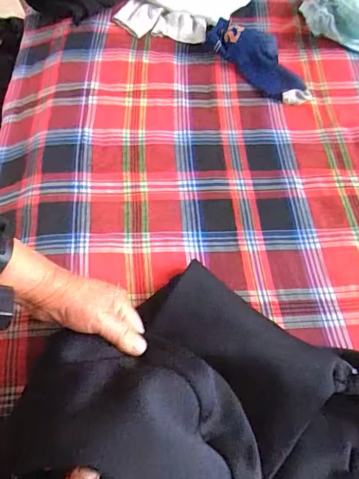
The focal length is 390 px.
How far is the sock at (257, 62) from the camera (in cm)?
62.9
